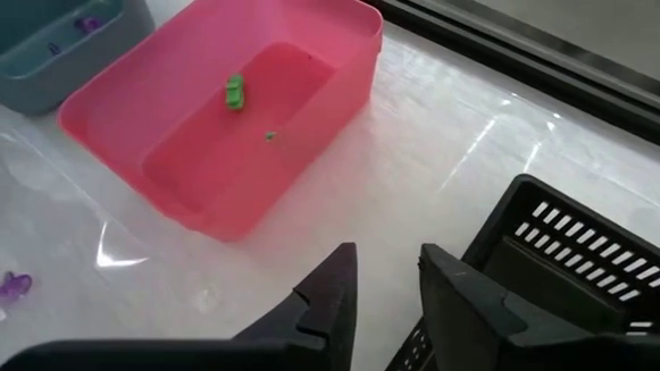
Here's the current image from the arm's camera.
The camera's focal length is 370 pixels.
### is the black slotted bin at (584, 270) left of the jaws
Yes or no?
No

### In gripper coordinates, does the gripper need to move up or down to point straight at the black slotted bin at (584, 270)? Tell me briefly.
You'd move down.

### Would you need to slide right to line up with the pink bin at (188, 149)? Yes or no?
No

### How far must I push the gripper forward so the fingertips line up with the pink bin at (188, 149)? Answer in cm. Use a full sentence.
The along-axis distance from the fingertips to the pink bin at (188, 149) works out to 18.3 centimeters.

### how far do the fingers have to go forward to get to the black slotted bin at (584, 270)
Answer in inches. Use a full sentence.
Ignoring sideways offset, the black slotted bin at (584, 270) is ahead of the fingertips along the tool axis by 3.8 inches.

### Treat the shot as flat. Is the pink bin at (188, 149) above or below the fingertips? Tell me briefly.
The pink bin at (188, 149) appears above the fingertips in the shot.

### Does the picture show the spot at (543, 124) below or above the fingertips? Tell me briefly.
The spot at (543, 124) appears above the fingertips in the picture.

